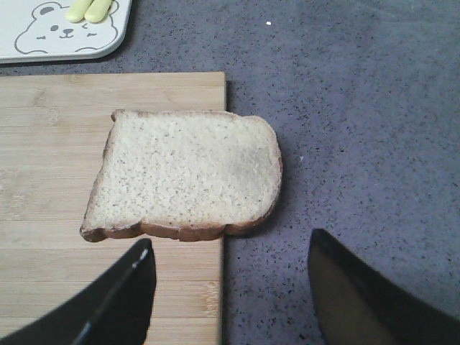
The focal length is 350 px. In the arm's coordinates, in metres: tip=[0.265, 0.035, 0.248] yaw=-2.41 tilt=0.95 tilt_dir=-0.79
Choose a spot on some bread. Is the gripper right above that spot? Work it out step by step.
Bread: at (184, 175)
Where the gripper would land: (252, 332)
Error right in the image ≈ -0.045 m
Error up in the image ≈ 0.102 m
Image right, in the arm's axes = (cos(yaw), sin(yaw)) = (cos(-2.41), sin(-2.41)) = (-0.744, -0.668)
Image up, in the arm's axes = (-sin(yaw), cos(yaw)) = (0.668, -0.744)
Move = error right × image right + error up × image up = -0.045 × (-0.744, -0.668) + 0.102 × (0.668, -0.744) = (0.102, -0.046) m
Target = tip + move = (0.265, 0.035) + (0.102, -0.046) = (0.367, -0.011) m
Distance to move = √(0.102² + (-0.046)²) = 0.112 m
Lined up (within 0.02 m)? 0.112 ≥ 0.02, so no
